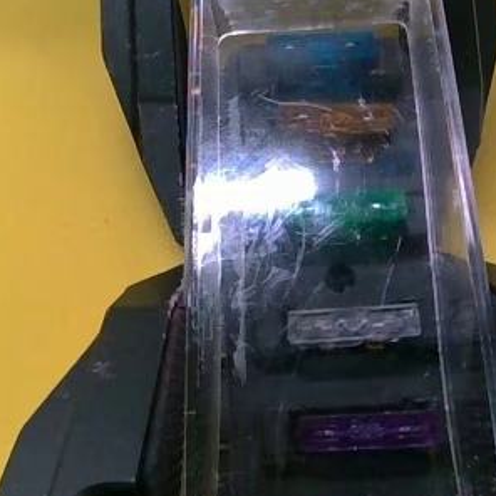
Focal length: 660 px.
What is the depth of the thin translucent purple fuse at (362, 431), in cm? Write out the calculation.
Physical span: about 1.7 cm
Opposite edges: (295, 433), (439, 429)
Span in pixels = sqrt((439 - 295)^2 + (433 - 429)^2) = 144 px
Distance = focal length * physical span / span in pixels = 660 * 1.7 / 144 = 7.8 cm
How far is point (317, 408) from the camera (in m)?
0.080
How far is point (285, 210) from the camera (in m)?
0.091
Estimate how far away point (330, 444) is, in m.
0.078
